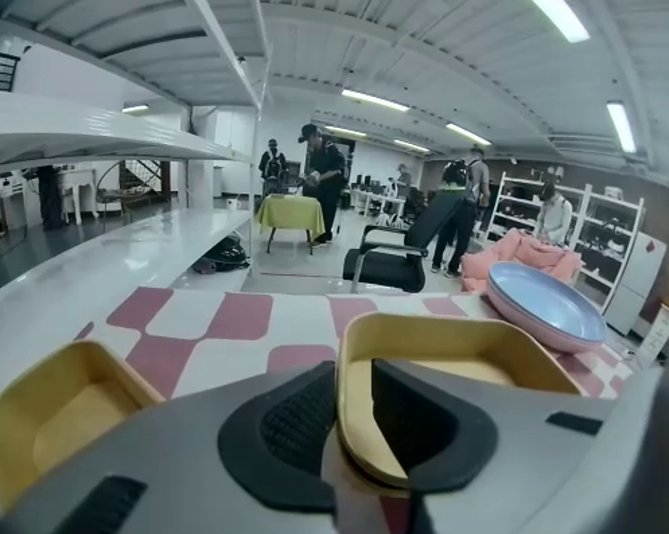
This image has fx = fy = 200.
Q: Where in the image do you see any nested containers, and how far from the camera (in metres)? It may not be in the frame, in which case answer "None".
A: (491, 355), 0.14 m
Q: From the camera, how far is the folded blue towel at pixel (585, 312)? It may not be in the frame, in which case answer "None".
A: None
